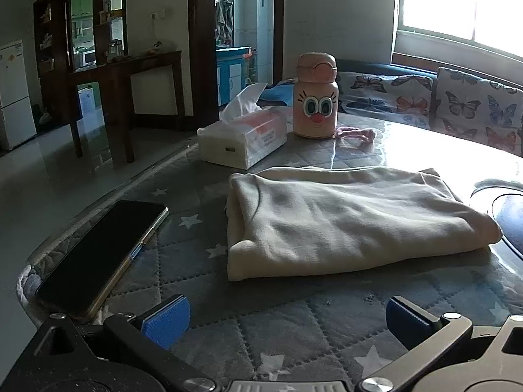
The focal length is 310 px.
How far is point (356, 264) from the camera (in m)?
0.25
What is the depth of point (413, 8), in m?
2.05
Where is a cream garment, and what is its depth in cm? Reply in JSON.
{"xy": [294, 221], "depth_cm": 27.6}
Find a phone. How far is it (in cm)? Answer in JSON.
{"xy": [79, 284], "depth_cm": 22.1}
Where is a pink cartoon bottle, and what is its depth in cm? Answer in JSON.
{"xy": [317, 89], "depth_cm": 48.1}
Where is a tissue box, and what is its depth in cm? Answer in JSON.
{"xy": [237, 143], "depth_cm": 40.0}
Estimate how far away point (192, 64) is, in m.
2.30
